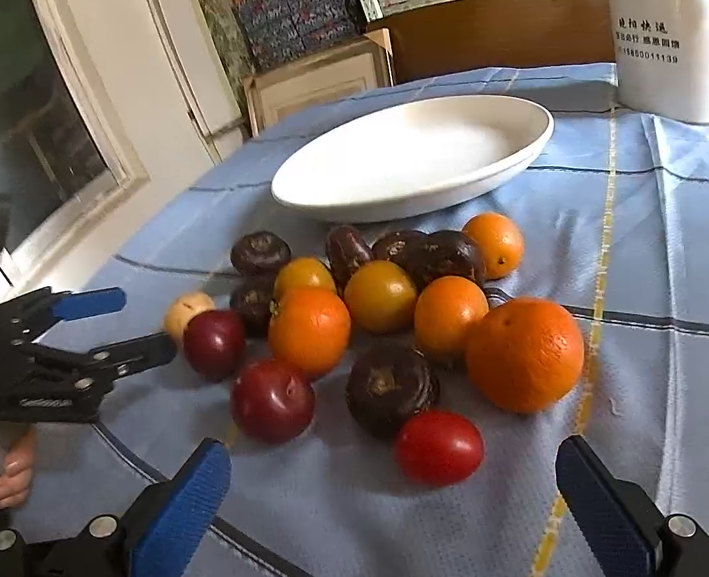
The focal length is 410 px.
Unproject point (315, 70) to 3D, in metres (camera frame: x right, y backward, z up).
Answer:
(-0.155, -1.318, 0.785)

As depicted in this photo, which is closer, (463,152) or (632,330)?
(632,330)

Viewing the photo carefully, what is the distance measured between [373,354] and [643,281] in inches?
5.88

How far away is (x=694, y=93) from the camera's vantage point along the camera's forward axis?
0.277 meters

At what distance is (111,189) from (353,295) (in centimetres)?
147.6

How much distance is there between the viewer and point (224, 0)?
4.469ft

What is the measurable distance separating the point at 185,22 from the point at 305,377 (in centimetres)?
166.9

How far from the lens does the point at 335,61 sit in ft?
4.146

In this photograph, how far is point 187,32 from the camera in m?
1.279

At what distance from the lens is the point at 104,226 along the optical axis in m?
1.184

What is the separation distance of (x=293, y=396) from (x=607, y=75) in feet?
2.038

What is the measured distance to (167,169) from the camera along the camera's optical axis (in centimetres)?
138.0

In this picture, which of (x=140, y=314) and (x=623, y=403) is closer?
(x=623, y=403)

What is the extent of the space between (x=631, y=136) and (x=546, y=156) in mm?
99

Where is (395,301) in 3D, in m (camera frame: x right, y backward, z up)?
(0.020, -0.200, -0.006)

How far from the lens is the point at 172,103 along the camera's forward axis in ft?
4.392

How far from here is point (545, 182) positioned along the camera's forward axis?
28.4 cm

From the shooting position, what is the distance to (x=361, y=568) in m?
0.123

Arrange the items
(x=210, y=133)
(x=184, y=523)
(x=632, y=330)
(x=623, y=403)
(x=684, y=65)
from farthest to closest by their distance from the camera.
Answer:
(x=210, y=133) → (x=684, y=65) → (x=632, y=330) → (x=623, y=403) → (x=184, y=523)

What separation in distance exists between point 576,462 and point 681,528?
3.8cm

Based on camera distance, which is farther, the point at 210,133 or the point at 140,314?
the point at 210,133

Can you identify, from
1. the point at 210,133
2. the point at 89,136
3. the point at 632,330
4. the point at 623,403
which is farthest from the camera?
the point at 210,133

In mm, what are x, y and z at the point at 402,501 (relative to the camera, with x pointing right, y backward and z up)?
(17, -140, -81)
